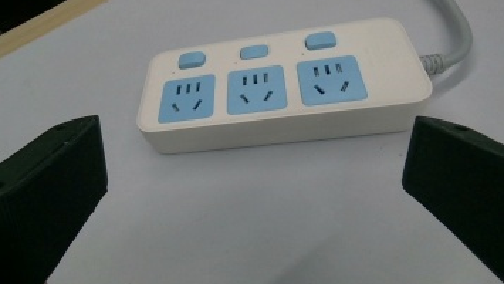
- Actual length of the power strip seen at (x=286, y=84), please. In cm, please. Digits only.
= 16.4
